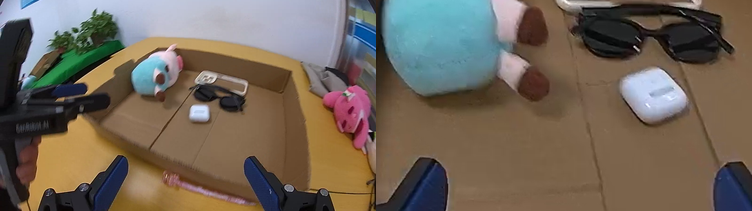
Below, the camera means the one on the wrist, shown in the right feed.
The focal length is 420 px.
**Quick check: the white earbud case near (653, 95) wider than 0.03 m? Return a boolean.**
true

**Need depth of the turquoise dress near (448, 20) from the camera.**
0.264 m from the camera.

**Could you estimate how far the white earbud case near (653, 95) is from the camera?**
Looks like 0.306 m.

